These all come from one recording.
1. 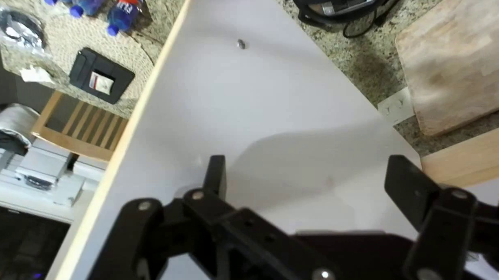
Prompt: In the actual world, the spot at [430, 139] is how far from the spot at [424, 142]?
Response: about 1.8 cm

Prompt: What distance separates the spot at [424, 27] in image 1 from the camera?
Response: about 86.0 cm

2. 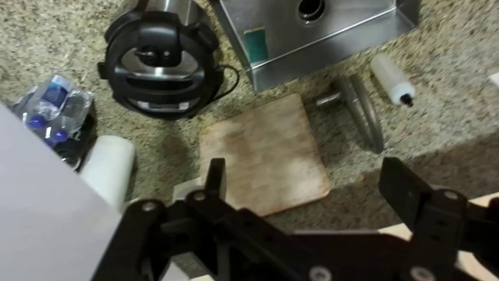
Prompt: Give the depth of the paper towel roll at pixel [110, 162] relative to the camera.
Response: about 96.9 cm

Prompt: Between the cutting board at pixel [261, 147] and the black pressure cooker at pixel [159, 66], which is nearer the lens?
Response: the black pressure cooker

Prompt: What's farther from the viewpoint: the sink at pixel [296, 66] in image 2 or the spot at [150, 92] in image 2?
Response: the sink at pixel [296, 66] in image 2

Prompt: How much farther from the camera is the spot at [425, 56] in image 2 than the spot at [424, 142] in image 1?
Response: 13.6 cm

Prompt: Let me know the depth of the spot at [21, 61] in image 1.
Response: about 111.5 cm

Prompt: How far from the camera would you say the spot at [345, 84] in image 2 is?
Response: about 90.8 cm

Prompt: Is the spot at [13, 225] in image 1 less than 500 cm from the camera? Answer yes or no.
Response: yes

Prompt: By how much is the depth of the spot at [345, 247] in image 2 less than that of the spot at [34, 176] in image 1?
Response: 315.6 cm

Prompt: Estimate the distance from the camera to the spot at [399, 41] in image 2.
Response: about 87.7 cm

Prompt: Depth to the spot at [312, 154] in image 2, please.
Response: about 82.7 cm

